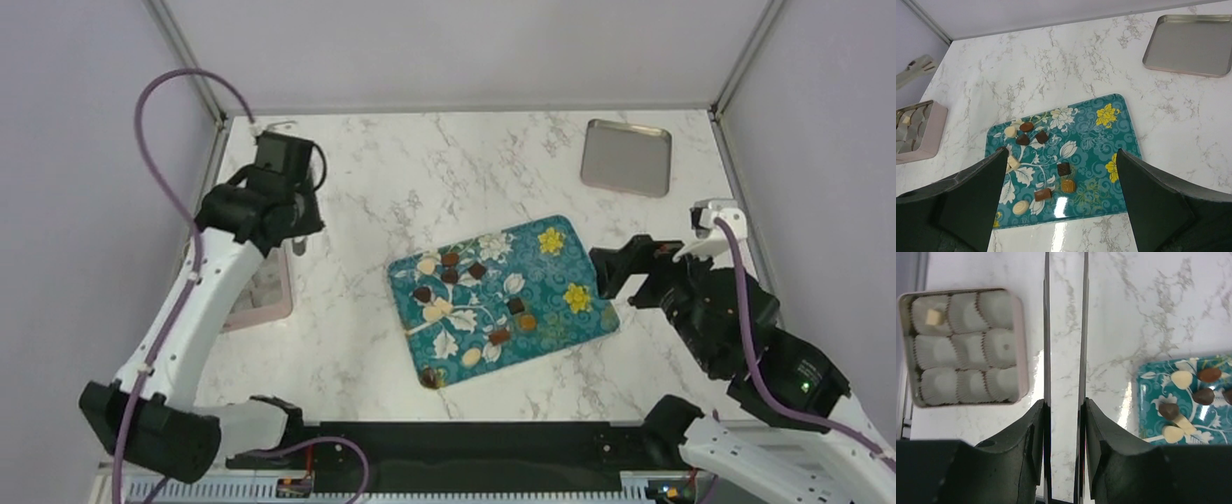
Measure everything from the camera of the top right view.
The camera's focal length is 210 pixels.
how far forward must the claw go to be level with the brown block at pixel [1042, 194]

9.2 cm.

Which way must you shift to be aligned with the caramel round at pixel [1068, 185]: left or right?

Right.

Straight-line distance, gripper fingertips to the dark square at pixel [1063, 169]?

30.9 cm.

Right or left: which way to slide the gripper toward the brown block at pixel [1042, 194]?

Left.

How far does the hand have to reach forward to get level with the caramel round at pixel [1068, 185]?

10.3 cm.

